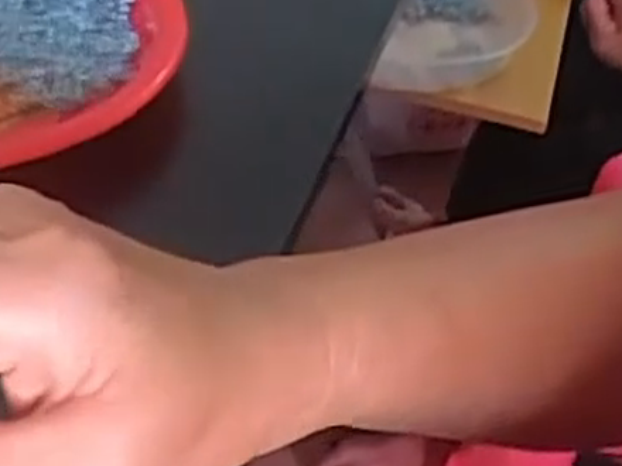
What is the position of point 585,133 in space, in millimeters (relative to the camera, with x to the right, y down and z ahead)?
(255, -93, 1040)

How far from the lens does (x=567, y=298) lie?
1.104ft

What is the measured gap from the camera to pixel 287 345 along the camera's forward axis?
269 mm

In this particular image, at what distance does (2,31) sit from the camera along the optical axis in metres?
0.488

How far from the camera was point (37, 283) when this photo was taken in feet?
0.702

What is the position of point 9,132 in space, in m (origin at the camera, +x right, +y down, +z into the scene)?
(-0.121, -0.040, 0.438)

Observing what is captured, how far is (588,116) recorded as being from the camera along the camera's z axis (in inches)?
41.13

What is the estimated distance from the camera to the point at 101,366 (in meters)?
0.222

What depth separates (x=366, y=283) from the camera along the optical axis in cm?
30.5

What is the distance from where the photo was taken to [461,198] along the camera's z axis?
1.033 m

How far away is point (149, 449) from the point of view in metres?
0.232
